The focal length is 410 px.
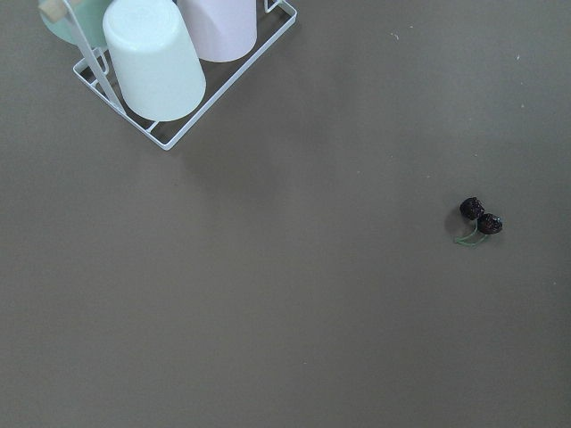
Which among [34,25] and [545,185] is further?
[545,185]

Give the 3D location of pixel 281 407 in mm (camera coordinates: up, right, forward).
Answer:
(-190, -4, 412)

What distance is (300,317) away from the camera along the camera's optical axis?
0.432 metres

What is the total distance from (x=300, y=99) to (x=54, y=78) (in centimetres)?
27.0

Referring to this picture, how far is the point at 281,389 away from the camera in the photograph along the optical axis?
1.364 ft

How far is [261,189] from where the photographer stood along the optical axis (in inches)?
17.91

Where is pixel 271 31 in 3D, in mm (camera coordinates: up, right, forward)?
(221, -17, 495)

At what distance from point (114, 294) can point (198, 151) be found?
17.2 cm

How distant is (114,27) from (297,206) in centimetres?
24.4

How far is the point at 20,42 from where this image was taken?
45.2 cm

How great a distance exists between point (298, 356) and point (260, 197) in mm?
171

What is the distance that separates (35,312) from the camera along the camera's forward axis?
1.314 feet

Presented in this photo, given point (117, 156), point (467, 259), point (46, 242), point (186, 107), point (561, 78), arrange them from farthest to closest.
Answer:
point (561, 78)
point (467, 259)
point (117, 156)
point (46, 242)
point (186, 107)

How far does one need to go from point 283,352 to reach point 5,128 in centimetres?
37.1

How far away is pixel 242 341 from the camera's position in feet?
1.379

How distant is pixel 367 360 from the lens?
1.419 feet

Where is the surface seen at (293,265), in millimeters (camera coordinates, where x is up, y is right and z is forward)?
(-52, 9, 443)

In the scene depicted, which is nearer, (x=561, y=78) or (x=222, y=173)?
(x=222, y=173)

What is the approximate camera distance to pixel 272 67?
48.6 centimetres

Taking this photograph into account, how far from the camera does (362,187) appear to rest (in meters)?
0.471

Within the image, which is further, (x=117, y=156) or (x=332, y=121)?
(x=332, y=121)

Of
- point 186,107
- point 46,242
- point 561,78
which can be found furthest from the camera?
point 561,78

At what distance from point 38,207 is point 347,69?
0.373 metres
